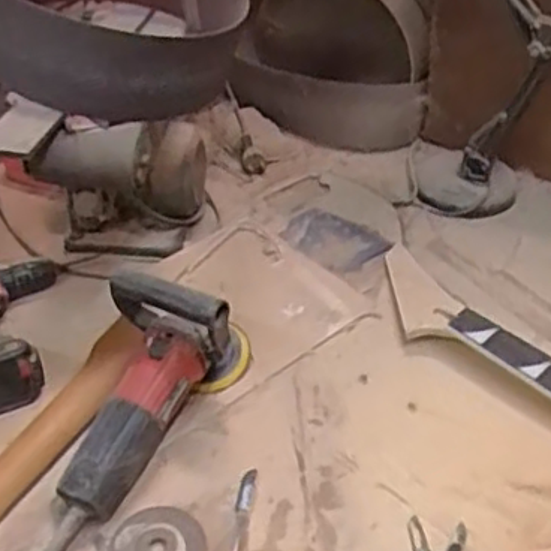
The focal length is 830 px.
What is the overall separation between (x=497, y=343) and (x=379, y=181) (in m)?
0.383

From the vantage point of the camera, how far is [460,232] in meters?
1.124

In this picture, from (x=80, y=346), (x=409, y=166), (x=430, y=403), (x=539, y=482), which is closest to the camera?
(x=539, y=482)

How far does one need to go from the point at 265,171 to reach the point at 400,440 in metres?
0.510

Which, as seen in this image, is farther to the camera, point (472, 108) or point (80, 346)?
point (472, 108)

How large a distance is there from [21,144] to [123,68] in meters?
0.125

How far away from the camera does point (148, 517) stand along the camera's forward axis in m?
0.807

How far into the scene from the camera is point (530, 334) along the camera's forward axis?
3.146ft

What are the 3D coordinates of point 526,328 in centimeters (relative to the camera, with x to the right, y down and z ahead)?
(29.0, 6.1, 97.1)

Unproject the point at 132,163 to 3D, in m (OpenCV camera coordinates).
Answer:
(-0.148, -0.115, 0.850)

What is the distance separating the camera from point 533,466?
2.636 ft

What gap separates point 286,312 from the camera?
1011mm

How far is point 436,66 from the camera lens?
119.8 cm

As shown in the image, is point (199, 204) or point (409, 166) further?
point (409, 166)

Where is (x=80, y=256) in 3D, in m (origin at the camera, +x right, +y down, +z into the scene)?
(-0.256, -0.025, 1.088)

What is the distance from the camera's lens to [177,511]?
0.810m

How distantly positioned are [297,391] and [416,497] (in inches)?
6.86

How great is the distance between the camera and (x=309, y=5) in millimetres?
1321

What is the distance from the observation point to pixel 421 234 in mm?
1121

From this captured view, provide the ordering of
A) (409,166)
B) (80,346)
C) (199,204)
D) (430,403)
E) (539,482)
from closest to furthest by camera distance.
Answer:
(539,482) < (430,403) < (80,346) < (199,204) < (409,166)

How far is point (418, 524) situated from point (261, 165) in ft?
2.009

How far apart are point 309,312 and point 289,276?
0.239 feet
